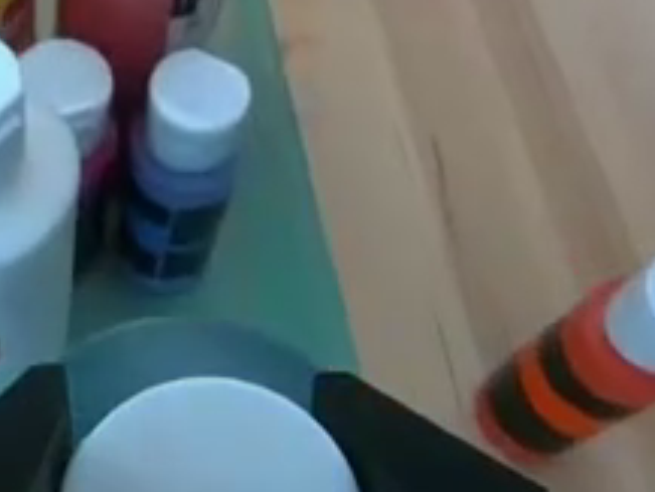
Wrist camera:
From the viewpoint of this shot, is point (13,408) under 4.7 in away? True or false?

true

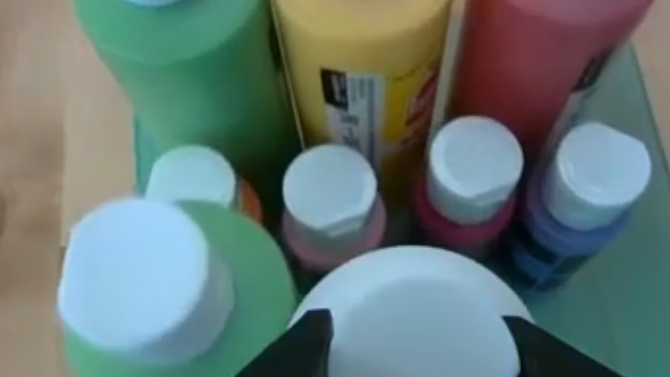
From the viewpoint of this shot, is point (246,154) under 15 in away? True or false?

true

